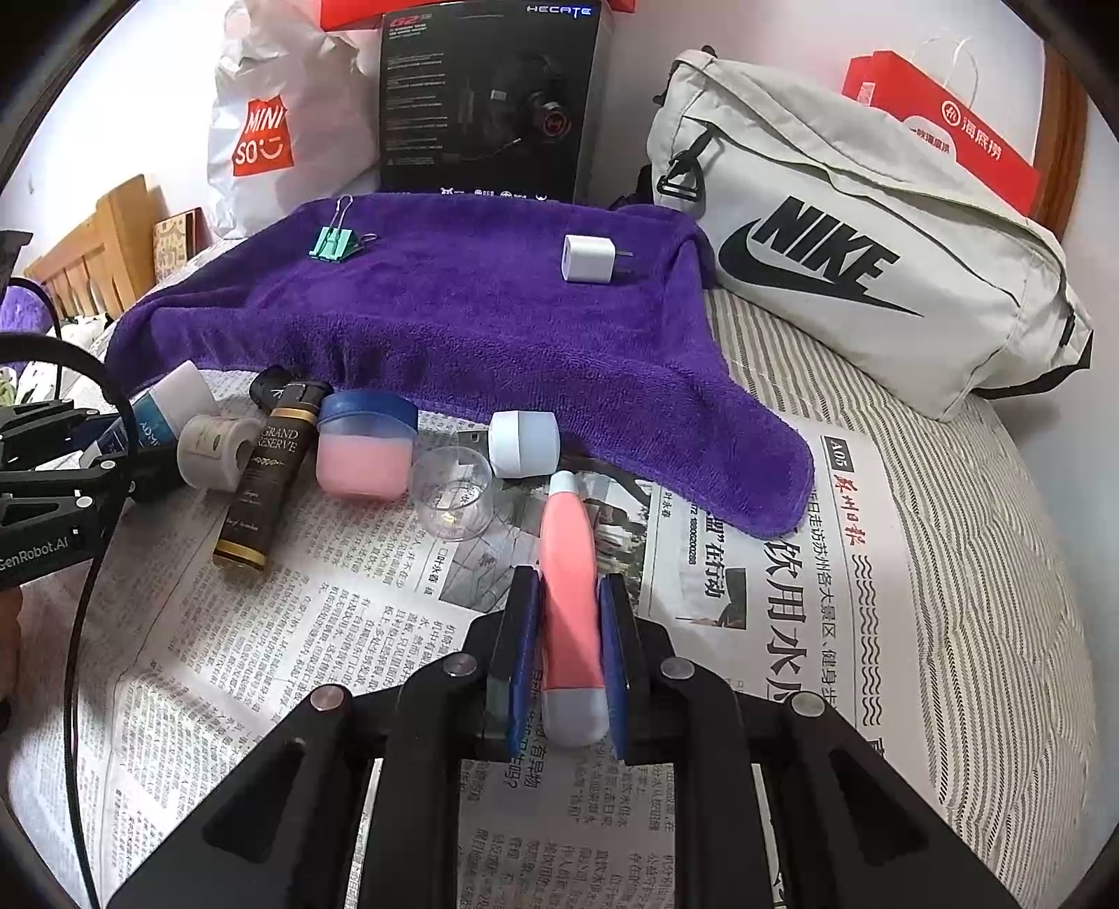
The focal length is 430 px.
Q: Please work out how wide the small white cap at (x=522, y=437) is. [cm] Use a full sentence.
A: In reality, the small white cap at (x=522, y=437) is 2.3 centimeters wide.
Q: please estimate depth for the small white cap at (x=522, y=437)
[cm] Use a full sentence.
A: Relative to the camera, the small white cap at (x=522, y=437) sits at a depth of 13.8 centimeters.
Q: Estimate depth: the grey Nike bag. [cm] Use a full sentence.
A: In this image, the depth of the grey Nike bag is roughly 19.7 centimeters.
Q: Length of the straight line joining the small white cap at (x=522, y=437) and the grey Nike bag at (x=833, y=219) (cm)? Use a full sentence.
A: The straight-line distance between the small white cap at (x=522, y=437) and the grey Nike bag at (x=833, y=219) is 24.1 centimeters.
